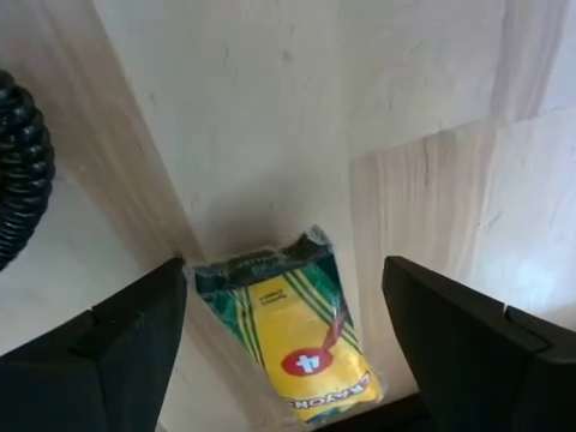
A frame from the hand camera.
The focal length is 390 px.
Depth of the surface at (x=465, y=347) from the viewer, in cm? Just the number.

7.7

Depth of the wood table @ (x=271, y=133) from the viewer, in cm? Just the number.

9.2

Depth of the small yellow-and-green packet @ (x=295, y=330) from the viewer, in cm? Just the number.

10.4

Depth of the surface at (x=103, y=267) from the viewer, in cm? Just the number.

10.0

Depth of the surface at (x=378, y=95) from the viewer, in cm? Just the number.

9.4

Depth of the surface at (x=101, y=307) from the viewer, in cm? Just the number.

7.3

